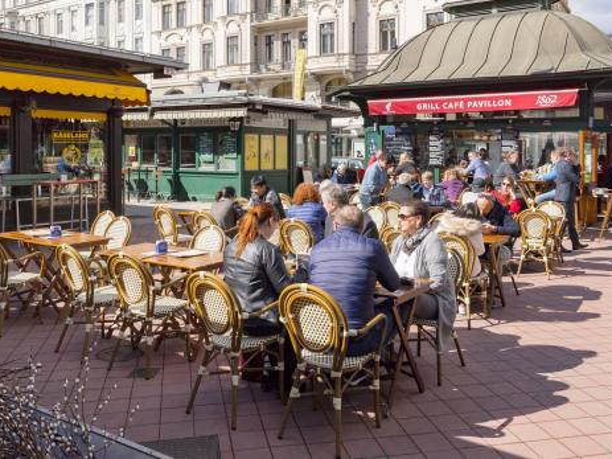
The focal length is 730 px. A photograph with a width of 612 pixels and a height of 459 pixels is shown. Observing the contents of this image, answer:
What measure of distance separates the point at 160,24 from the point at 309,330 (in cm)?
5091

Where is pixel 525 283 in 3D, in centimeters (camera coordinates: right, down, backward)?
(274, 68, -918)

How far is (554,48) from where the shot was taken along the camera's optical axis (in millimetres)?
15385

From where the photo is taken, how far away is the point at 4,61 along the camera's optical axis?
37.6ft

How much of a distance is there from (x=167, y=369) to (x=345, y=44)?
128 feet

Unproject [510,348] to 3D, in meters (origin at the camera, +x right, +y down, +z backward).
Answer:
(1.74, 1.01, -6.26)

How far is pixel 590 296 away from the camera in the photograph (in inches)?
331

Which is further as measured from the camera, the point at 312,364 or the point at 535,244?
the point at 535,244

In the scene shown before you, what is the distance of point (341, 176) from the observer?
17810 millimetres

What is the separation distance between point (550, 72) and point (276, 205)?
7519mm

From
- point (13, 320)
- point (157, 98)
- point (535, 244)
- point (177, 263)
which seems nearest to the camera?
point (177, 263)

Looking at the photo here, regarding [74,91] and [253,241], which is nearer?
[253,241]

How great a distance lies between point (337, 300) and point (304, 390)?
102 centimetres

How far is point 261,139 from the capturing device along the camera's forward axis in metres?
21.4

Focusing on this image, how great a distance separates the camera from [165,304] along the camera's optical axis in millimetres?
5813

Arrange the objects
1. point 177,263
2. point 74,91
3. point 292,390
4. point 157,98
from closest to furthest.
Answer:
point 292,390 < point 177,263 < point 74,91 < point 157,98

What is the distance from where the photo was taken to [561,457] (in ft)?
13.1

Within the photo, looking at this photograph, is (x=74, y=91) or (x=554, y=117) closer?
(x=74, y=91)

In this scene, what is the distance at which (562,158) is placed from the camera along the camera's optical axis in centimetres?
1167

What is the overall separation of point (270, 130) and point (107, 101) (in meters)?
7.83

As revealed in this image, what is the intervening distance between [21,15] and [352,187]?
180ft

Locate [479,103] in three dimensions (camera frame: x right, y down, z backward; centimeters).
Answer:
(358, -260, -1521)

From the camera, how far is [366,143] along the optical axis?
17.5m
